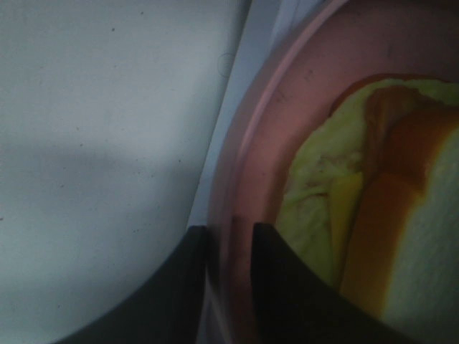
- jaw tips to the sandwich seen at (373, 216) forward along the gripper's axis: 3 centimeters
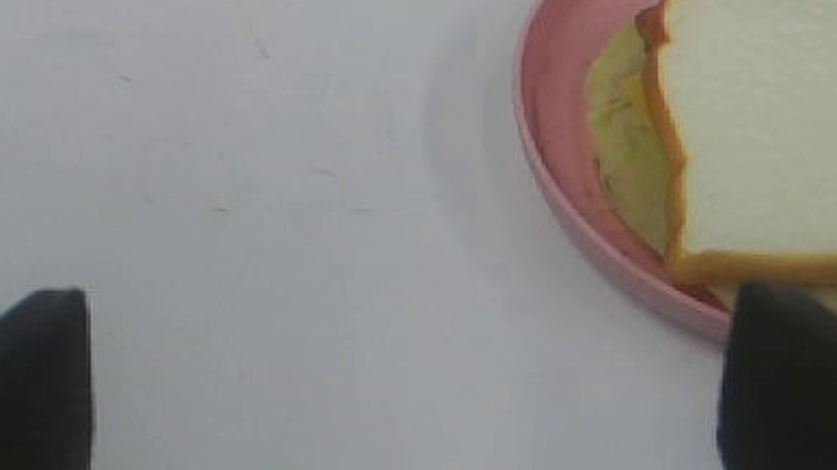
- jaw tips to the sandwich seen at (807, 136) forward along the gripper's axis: 24 centimeters
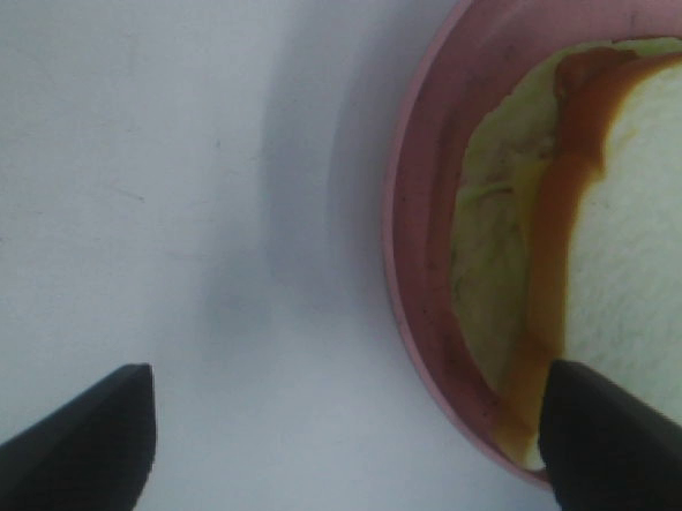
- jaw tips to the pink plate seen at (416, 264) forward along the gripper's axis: 8 centimeters
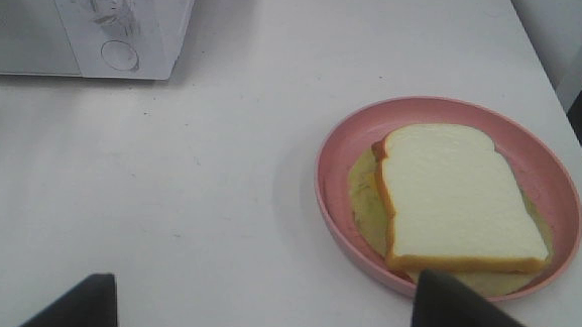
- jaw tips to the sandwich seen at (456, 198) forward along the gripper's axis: 24 centimeters
